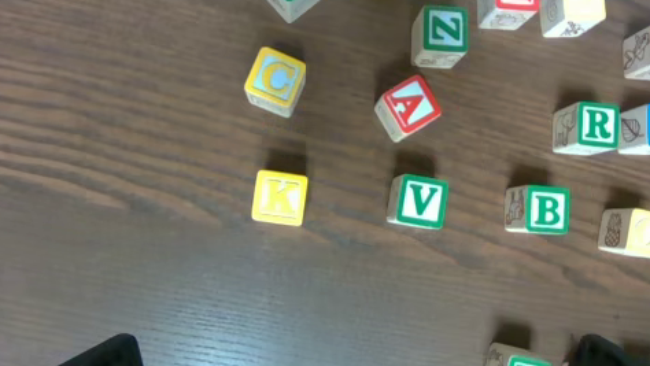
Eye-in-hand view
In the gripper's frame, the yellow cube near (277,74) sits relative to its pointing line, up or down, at 2.5 centimetres up.
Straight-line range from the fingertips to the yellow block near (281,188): 18.0 centimetres.
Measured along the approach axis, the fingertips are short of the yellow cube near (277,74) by 20.4 centimetres.
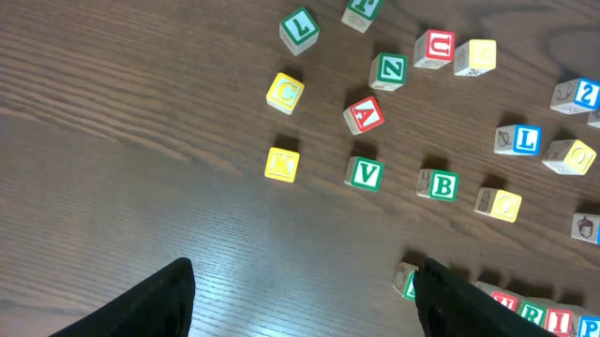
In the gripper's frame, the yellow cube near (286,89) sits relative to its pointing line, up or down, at 1.0 centimetres up.
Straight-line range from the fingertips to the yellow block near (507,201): 31.8 centimetres.
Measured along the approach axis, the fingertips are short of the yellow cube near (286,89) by 23.6 centimetres.
